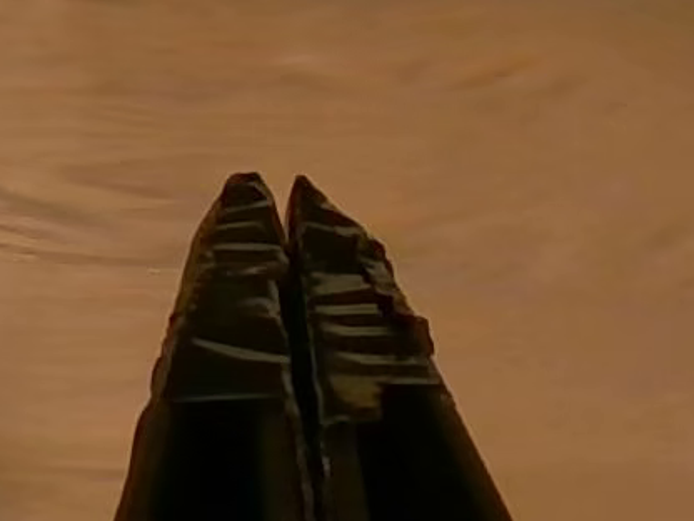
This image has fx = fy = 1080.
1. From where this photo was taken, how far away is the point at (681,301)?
approx. 31.6 in
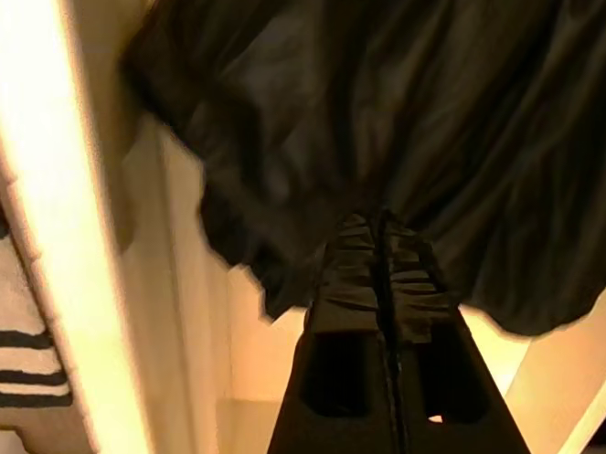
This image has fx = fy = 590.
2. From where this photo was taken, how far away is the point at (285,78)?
approx. 6.7 in
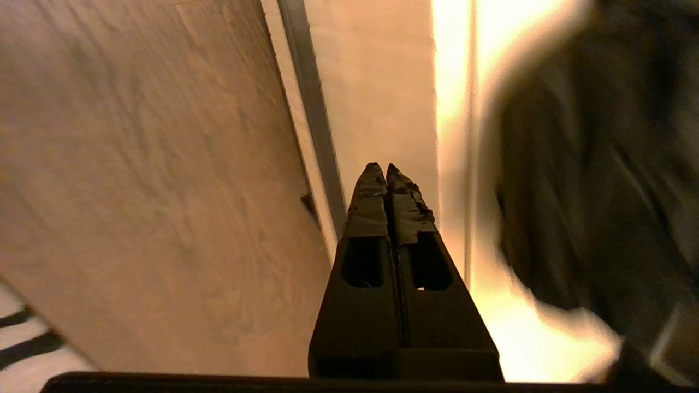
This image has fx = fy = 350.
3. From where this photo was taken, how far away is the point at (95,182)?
approx. 19.0 in
